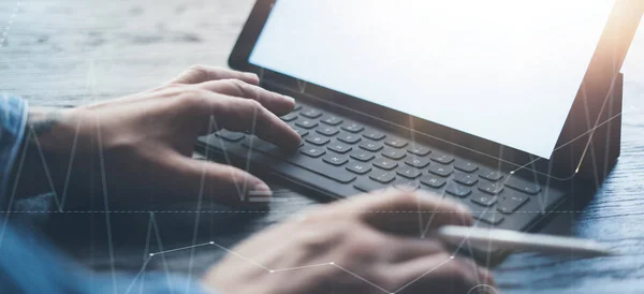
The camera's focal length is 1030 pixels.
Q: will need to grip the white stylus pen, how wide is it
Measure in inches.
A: 0.4 inches
